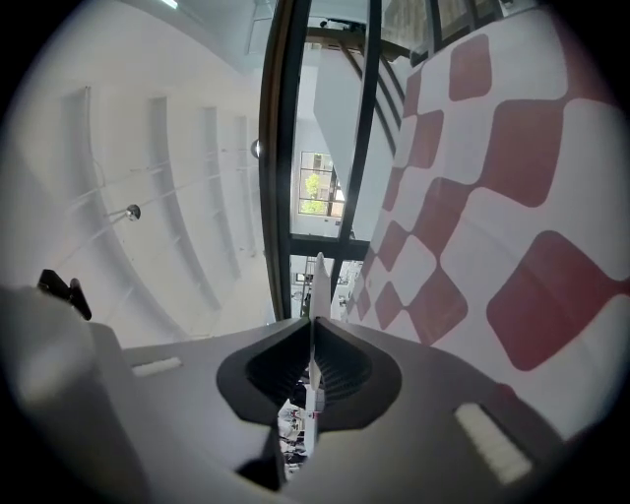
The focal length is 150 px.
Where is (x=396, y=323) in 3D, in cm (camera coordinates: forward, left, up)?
(23.1, -14.2, -13.1)

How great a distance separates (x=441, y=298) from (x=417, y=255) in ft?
0.247

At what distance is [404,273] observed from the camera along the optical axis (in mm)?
232

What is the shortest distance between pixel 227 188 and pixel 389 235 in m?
5.446

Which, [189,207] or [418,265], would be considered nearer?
[418,265]

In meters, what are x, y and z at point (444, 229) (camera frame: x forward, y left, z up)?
(0.150, -0.158, 0.024)

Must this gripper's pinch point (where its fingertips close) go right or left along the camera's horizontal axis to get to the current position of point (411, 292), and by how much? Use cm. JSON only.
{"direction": "right", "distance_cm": 15.5}

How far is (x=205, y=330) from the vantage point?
3.595 metres

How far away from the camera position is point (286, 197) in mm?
399

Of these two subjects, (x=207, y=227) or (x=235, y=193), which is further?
(x=235, y=193)

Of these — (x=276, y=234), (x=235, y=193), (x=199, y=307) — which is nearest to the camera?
(x=276, y=234)

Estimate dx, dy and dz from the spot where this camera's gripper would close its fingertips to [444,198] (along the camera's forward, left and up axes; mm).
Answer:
(42, -169, 118)

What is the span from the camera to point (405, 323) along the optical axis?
20.7 cm

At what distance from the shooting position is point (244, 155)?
15.360ft

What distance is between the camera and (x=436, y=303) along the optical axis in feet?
0.495

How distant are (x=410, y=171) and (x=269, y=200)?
1.134 feet

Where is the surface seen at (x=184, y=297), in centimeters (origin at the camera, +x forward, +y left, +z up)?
(303.2, 341.6, -125.6)

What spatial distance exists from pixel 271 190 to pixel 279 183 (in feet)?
0.094

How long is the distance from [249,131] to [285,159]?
6449mm

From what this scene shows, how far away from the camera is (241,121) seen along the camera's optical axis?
393.1 centimetres

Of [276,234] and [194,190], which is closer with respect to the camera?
[276,234]

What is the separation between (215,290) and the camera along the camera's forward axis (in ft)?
14.133

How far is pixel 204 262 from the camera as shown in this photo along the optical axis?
12.454 feet

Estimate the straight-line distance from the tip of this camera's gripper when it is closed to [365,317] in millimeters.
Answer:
321

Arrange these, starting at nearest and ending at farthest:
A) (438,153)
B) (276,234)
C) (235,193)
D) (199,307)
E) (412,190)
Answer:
(438,153), (412,190), (276,234), (199,307), (235,193)

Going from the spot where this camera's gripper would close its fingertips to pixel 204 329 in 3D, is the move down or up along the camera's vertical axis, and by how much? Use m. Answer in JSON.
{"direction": "down", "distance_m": 2.359}

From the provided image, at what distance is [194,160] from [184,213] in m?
1.360
